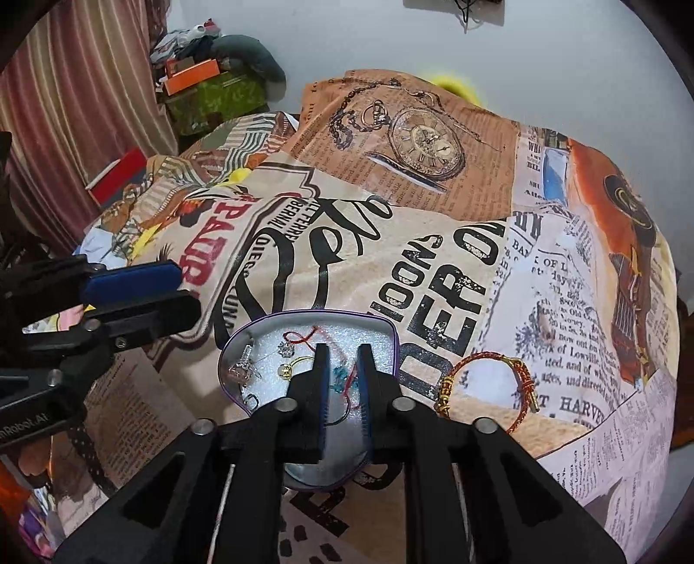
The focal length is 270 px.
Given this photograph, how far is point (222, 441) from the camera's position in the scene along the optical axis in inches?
2.45

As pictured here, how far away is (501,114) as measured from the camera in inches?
32.24

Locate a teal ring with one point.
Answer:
(341, 378)

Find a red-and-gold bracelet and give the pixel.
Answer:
(485, 378)

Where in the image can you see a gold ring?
(298, 362)

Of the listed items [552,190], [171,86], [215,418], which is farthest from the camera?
[171,86]

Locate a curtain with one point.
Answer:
(65, 108)

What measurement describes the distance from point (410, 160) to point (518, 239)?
0.213 metres

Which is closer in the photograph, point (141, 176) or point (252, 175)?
point (252, 175)

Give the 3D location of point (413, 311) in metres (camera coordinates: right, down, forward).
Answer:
(0.049, 0.016, 0.170)

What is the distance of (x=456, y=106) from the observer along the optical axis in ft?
1.312

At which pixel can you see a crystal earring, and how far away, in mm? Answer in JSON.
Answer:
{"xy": [243, 365], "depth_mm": 145}

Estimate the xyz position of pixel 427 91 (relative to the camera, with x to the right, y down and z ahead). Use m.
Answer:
(0.165, -0.363, 0.380)

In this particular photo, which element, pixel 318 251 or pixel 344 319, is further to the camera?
pixel 318 251

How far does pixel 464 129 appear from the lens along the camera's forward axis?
0.381 m

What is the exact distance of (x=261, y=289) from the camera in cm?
18.7

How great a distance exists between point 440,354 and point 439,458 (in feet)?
0.358

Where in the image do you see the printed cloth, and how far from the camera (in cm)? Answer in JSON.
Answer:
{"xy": [434, 260], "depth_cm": 18.8}

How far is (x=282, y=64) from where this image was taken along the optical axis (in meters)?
1.084

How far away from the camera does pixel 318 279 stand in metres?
0.184

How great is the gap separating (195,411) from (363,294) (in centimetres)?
14.2

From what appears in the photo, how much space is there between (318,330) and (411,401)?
0.083 metres

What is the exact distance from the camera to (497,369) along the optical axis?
14.1 cm
